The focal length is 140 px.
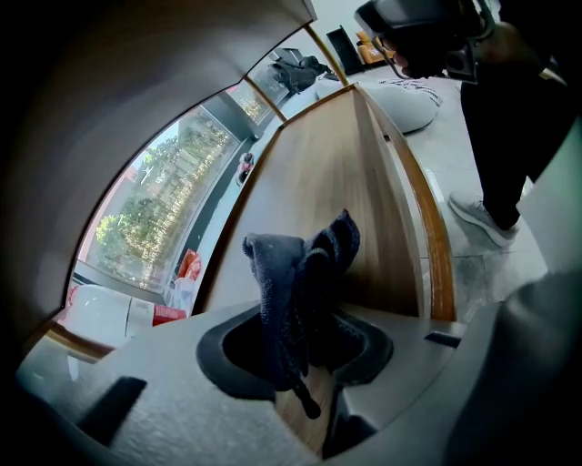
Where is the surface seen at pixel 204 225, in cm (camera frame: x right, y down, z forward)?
(-34.7, -2.5, 50.0)

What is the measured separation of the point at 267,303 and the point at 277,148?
0.39 meters

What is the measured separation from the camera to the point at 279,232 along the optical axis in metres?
0.20

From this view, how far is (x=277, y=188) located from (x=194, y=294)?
382 millimetres

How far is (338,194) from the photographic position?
0.552 ft

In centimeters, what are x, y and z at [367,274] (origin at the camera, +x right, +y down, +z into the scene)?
(6.8, 3.8, 10.9)

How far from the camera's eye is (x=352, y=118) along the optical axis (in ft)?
0.74

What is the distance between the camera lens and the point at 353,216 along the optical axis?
0.14m

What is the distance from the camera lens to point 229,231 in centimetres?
27.5

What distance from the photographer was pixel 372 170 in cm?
15.4

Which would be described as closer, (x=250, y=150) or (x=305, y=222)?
(x=305, y=222)

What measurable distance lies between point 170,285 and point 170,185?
0.40 meters

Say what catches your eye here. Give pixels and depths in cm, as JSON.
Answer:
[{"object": "dark cloth", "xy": [293, 281], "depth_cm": 8.6}]

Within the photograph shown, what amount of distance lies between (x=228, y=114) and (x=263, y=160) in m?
0.52

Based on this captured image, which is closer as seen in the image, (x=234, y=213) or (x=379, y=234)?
(x=379, y=234)

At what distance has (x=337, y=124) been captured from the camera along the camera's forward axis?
0.795 ft

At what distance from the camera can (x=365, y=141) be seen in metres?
0.18
